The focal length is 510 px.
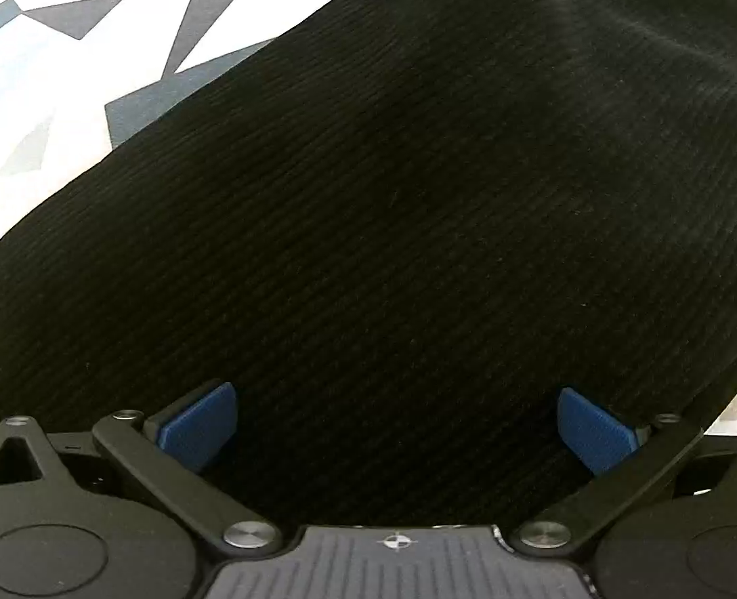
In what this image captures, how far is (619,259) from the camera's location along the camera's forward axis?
0.150 m

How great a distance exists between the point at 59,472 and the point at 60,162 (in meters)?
0.197

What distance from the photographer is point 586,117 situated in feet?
0.546

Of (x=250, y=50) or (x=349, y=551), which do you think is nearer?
(x=349, y=551)

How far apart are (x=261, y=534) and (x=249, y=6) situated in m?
0.270

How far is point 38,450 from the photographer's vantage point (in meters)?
0.076

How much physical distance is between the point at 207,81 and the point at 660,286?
0.214 meters

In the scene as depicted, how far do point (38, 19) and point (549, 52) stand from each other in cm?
35.7

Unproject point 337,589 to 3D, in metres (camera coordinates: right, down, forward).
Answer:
(-0.004, 0.035, 0.053)

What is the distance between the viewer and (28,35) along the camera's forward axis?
268mm

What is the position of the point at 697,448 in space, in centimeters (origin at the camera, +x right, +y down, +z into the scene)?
(6.2, 3.0, 7.9)

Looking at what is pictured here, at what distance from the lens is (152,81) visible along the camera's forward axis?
22.5cm

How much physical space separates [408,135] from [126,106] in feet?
0.493

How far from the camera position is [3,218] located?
200 millimetres

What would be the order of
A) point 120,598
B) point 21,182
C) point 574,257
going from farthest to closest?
1. point 21,182
2. point 574,257
3. point 120,598

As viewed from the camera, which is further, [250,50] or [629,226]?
[250,50]

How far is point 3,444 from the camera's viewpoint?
0.077 meters

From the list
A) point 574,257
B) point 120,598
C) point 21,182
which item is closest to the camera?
point 120,598

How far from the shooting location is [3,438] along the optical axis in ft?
0.258

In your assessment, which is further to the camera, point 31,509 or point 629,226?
point 629,226

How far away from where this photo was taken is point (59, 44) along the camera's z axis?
25.5 cm

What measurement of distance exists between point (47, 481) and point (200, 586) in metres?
0.036

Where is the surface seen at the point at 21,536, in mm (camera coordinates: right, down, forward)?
(-50, 34, 53)
